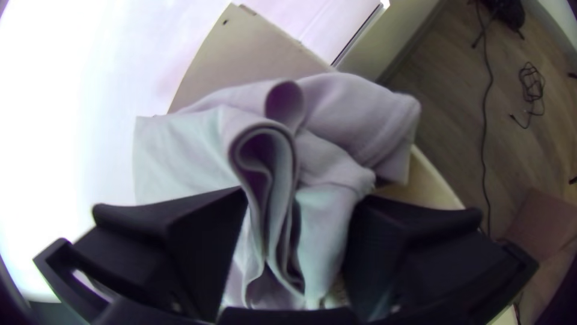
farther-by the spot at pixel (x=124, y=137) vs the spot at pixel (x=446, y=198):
0.172 meters
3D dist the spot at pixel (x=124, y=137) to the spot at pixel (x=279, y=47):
0.282 meters
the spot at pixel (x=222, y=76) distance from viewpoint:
0.175 meters
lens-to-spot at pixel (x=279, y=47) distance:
0.141 meters
